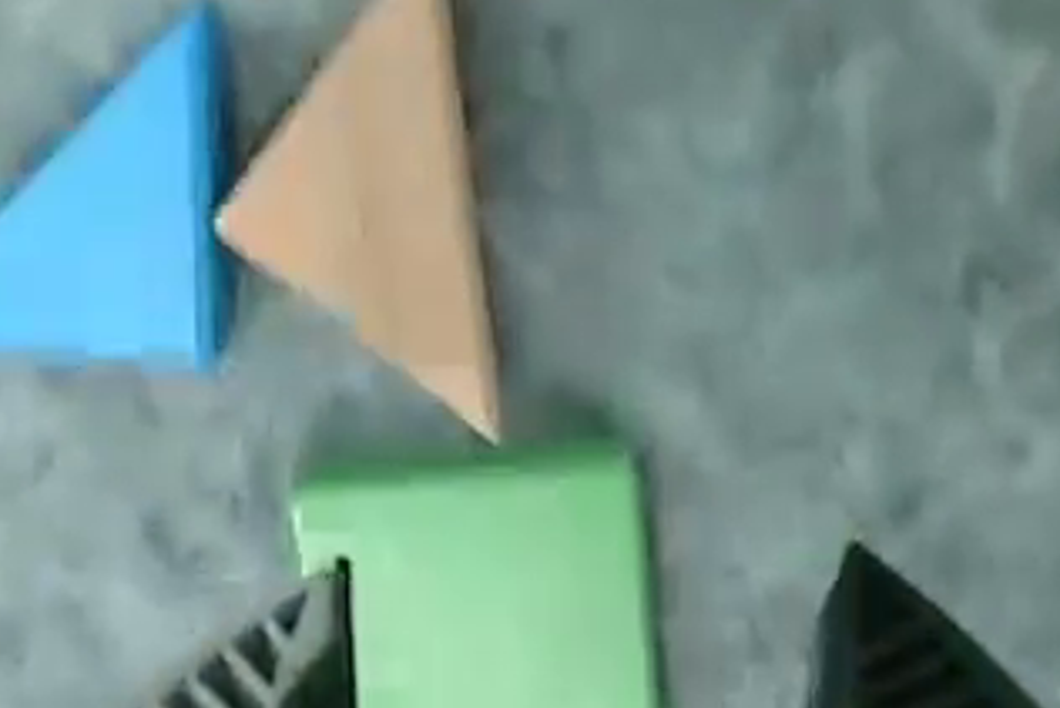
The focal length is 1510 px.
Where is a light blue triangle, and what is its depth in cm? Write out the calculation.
Location: (85, 236)
Endpoints: (34, 167), (219, 346)
Apparent size = √((219 − 34)² + (346 − 167)²) = 257 px
Real size ≈ 2.5 cm
Distance from the camera = focal length × real size / apparent size = 1510 × 2.5 / 257 = 14.7 cm
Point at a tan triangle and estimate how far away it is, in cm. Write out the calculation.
Location: (387, 203)
Endpoints: (221, 215), (474, 182)
Apparent size = √((474 − 221)² + (215 − 182)²) = 255 px
Real size ≈ 2.5 cm
Distance from the camera = focal length × real size / apparent size = 1510 × 2.5 / 255 = 14.8 cm
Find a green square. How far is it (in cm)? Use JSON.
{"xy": [488, 619], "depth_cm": 15.6}
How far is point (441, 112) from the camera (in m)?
0.142
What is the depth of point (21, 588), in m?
0.167
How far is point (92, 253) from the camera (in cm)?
14.8
